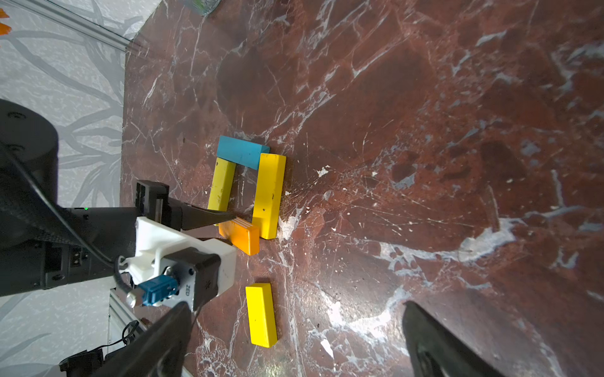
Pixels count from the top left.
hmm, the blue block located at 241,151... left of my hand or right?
Relative to the end effector, the blue block located at 241,151 falls on the left.

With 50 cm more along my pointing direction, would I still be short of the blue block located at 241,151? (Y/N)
N

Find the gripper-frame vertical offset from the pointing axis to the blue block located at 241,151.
The up/down offset of the blue block located at 241,151 from the tool axis, in the gripper's own frame, is 0.6 cm up.

